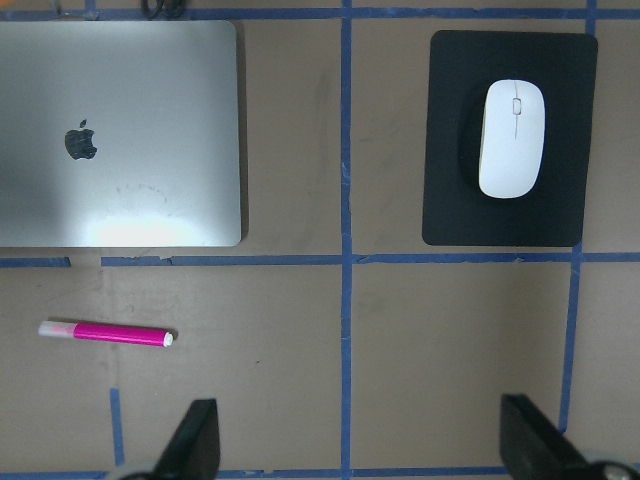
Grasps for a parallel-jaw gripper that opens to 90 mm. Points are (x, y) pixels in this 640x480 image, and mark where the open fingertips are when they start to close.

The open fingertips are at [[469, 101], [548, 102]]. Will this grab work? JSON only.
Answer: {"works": true}

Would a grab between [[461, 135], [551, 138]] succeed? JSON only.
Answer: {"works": true}

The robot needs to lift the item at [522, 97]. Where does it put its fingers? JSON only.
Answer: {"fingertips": [[466, 138], [546, 141]]}

